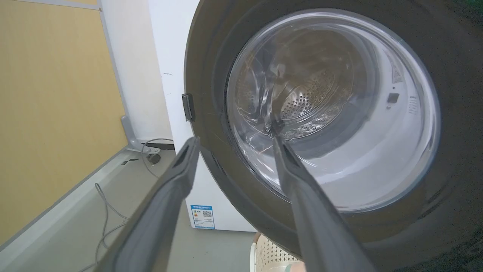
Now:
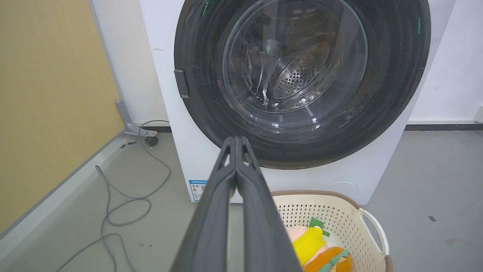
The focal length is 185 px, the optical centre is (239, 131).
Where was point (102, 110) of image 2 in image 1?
[106, 126]
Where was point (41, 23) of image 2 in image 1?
[52, 42]
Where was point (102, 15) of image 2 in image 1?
[112, 35]
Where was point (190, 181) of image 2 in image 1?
[192, 206]
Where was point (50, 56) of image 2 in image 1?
[58, 73]
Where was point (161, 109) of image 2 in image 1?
[166, 128]
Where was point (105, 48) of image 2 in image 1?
[113, 66]
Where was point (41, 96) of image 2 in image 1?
[46, 112]
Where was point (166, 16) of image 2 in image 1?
[174, 40]
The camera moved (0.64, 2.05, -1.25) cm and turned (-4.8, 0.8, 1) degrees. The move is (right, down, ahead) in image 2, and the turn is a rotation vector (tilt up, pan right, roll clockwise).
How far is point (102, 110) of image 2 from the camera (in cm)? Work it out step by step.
Same point in image 1: (106, 126)
Lens distortion: small
Without the rotation = (106, 126) rotated by (4.8, -0.8, -1) degrees = (101, 113)
Parallax in y = 113 - 110 = 3 px, too small to triangulate
Depth by eye ~ 92.1 cm
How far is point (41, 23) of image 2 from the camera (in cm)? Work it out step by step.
Same point in image 1: (52, 42)
Lens distortion: too large to triangulate
Depth by eye ~ 62.4 cm
